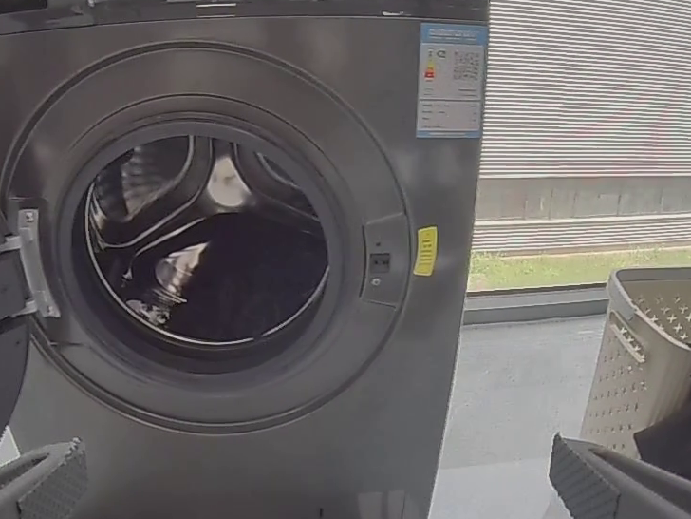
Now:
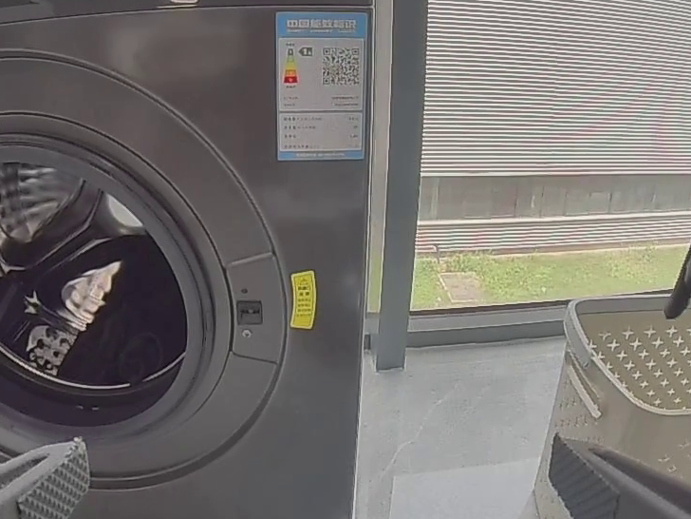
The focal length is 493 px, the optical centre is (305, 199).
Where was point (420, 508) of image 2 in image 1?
[480, 460]
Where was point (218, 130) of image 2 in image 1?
[371, 113]
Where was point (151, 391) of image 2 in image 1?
[272, 343]
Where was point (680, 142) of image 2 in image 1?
[685, 144]
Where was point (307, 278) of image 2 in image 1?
[430, 233]
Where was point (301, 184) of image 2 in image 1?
[431, 157]
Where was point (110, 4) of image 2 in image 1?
[284, 8]
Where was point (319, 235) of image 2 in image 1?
[441, 199]
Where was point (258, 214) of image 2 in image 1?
[395, 181]
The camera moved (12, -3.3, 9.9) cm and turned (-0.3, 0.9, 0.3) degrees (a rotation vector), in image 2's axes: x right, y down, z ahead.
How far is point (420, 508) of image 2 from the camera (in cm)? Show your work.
Same point in image 1: (480, 460)
Lens distortion: too large to triangulate
Depth by eye ≈ 70.8 cm
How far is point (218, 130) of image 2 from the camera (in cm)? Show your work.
Same point in image 1: (371, 113)
Lens distortion: small
With the camera's turn undone = (371, 113) rotated by (0.3, -0.9, -0.3) degrees = (363, 110)
Parallax in x = 363 - 218 = 145 px
Pixels from centre = 363 - 305 = 58 px
Depth = (focal length × move right - pixels from centre × move ahead) / parallax = (493 × 12 - 58 × 9.9) / 145 = (5916 - 574.2) / 145 = 5341.8 / 145 = 36.8 cm
